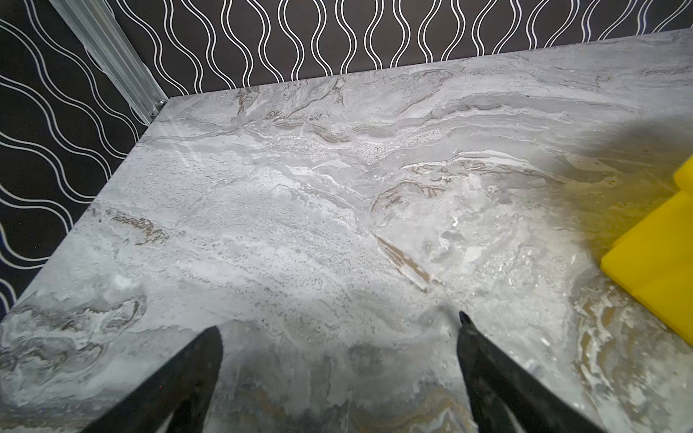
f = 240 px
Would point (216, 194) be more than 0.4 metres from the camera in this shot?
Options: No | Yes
No

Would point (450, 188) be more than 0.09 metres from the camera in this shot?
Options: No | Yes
Yes

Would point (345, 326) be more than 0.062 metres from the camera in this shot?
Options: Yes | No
Yes

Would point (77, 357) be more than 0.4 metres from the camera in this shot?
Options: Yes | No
No

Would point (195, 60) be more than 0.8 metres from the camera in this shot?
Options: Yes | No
No

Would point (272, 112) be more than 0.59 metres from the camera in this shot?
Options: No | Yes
No

